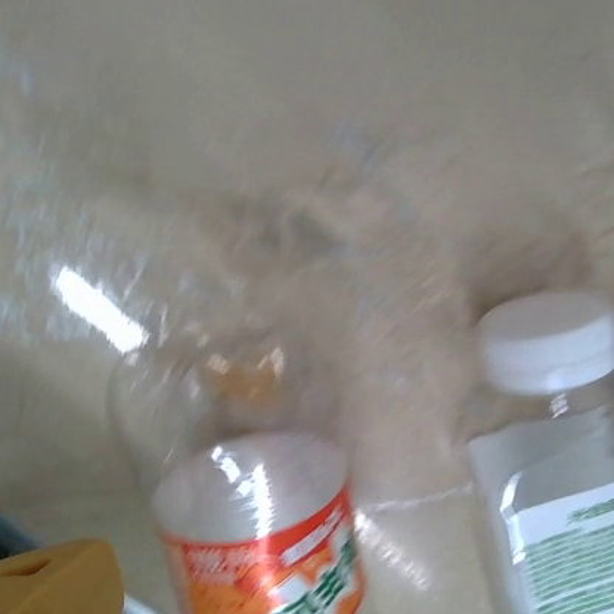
Compared with the jaws, the bottle located at column 226, row 421 is off to the left.
The forward distance from the fingertips along the gripper's axis to the bottle located at column 226, row 421 is 9.8 cm.
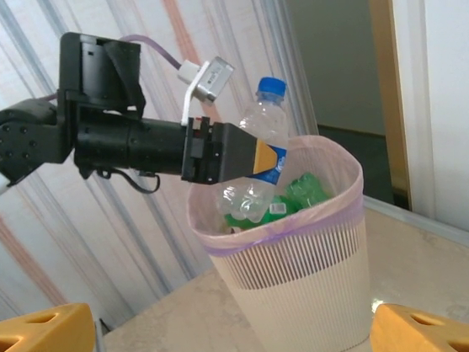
Compared with the jaws, the bottle located at column 243, row 198 is off to the right.
The forward distance from the fingertips along the gripper's axis to the bin located at column 294, row 271 is 28.1 cm.
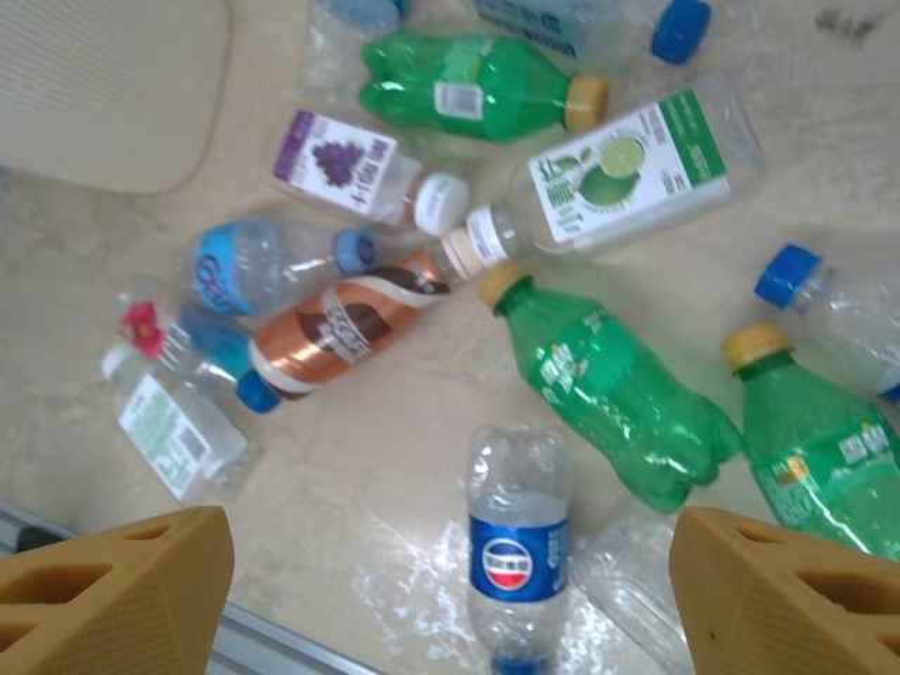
Compared with the jaws, the green bottle located at column 667, row 439 is off to the right.
The forward distance from the fingertips along the gripper's axis to the green bottle located at column 667, row 439 is 15.1 cm.
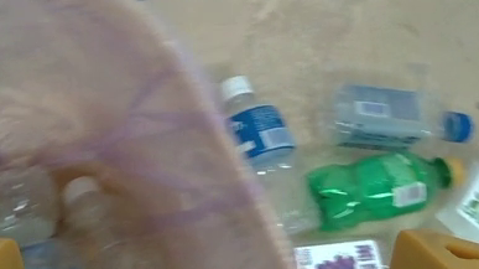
Compared with the jaws, the green bottle located at column 385, row 186 is off to the right.
The forward distance from the fingertips along the gripper's axis to the green bottle located at column 385, row 186 is 28.5 cm.
